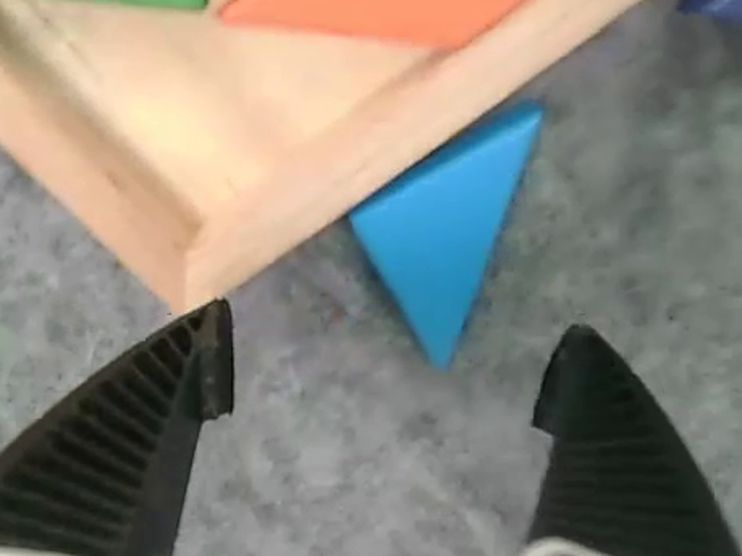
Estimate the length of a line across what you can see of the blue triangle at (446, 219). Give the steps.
Physical span ≈ 2.2 cm
Edge pixels: (378, 193), (494, 238)
Span in pixels = √((494 - 378)² + (238 - 193)²) = 124 px
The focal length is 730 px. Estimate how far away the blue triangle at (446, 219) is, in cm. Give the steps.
Depth = focal length × physical span / span in pixels = 730 × 2.2 / 124 = 13.0 cm
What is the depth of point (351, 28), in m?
0.109
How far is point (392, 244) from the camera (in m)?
0.127
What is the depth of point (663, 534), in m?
0.078
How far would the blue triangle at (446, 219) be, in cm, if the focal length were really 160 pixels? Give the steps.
Depth = focal length × physical span / span in pixels = 160 × 2.2 / 124 = 2.8 cm
